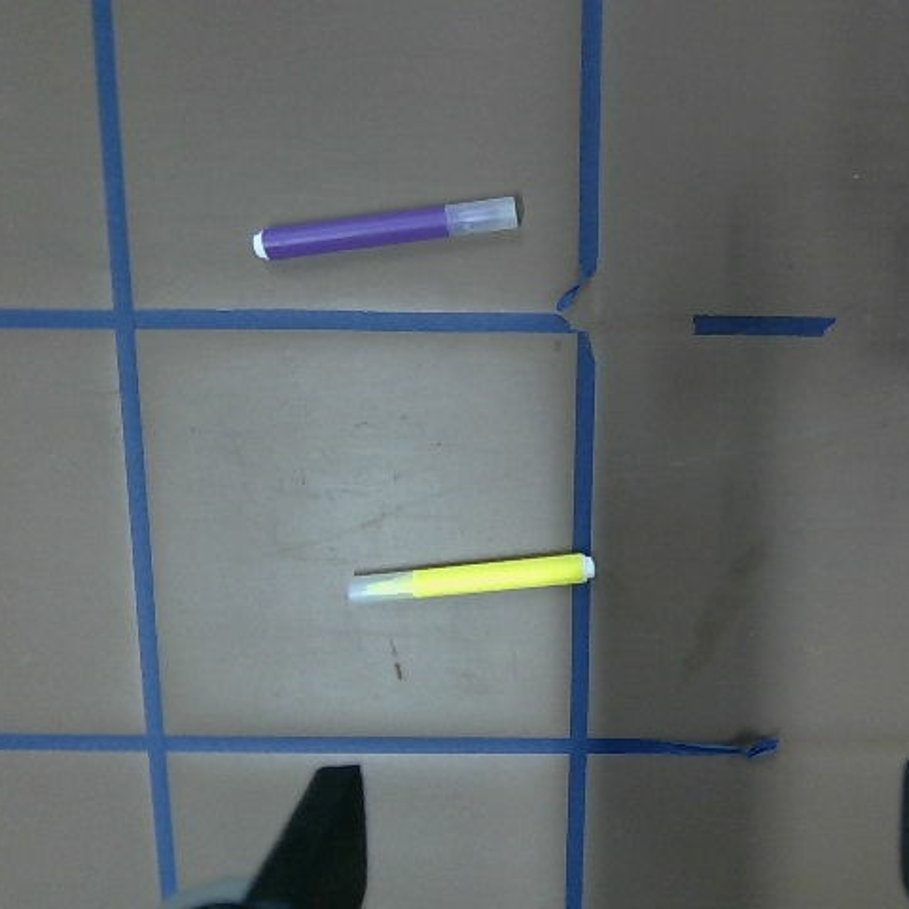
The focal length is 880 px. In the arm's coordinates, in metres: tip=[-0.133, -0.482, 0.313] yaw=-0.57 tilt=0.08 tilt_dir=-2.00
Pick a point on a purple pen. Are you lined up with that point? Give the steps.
Purple pen: pixel (436, 222)
Where the gripper would land: (585, 459)
Offset right in the image ≈ -0.074 m
Offset up in the image ≈ 0.123 m
Image right, in the arm's axes = (cos(yaw), sin(yaw)) = (cos(-0.57), sin(-0.57)) = (0.842, -0.540)
Image up, in the arm's axes = (-sin(yaw), cos(yaw)) = (0.540, 0.842)
Move = offset right · image right + offset up · image up = -0.074 · (0.842, -0.540) + 0.123 · (0.540, 0.842) = (0.004, 0.144) m
New position = tip + move = (-0.133, -0.482) + (0.004, 0.144) = (-0.129, -0.338) m
Distance to move = √(0.004² + 0.144²) = 0.144 m
Lined up (within 0.02 m)? 0.144 ≥ 0.02, so no
